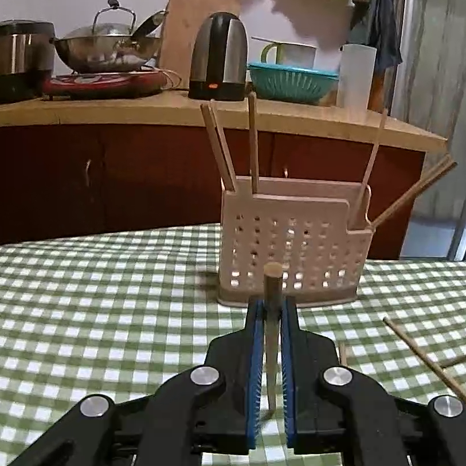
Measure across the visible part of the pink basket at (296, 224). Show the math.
Actual size ≈ 17.7 cm
Edge pixels: (221, 240), (369, 246)
Apparent size = √((369 - 221)² + (246 - 240)²) = 148 px
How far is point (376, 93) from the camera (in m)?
1.216
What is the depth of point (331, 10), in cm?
110.6
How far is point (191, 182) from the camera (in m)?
0.741
